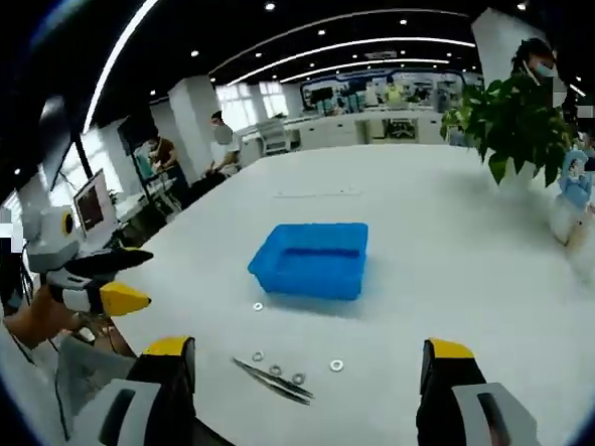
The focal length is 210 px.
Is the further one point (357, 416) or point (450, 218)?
point (450, 218)

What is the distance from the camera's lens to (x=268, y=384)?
8.13 inches

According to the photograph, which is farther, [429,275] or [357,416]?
[429,275]

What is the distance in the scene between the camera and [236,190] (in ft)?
3.404

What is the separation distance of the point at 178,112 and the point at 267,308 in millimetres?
4443

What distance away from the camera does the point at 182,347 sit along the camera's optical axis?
0.264 feet

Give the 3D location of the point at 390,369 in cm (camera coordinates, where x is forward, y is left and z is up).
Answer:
(19.2, -11.0, -17.4)

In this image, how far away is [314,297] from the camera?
0.331 meters

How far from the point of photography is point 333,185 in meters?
0.810

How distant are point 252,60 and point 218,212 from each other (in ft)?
13.733

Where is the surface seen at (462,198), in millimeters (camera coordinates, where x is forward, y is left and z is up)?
(534, -530, 89)

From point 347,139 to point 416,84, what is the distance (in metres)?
3.269

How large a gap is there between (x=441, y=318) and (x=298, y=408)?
0.749 ft

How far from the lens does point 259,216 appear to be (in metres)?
0.671

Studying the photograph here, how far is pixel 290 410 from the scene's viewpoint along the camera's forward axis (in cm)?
17.1

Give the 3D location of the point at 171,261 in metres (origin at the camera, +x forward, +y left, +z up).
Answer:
(0.534, 0.366, -0.105)

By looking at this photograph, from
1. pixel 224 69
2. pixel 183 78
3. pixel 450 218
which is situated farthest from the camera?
pixel 224 69

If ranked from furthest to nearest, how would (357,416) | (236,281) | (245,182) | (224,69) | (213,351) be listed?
(224,69) → (245,182) → (236,281) → (213,351) → (357,416)

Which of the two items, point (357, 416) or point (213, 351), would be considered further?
point (213, 351)

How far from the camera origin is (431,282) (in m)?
0.297

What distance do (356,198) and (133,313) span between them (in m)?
0.705

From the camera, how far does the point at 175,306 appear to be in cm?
36.1

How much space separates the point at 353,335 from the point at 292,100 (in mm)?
6895
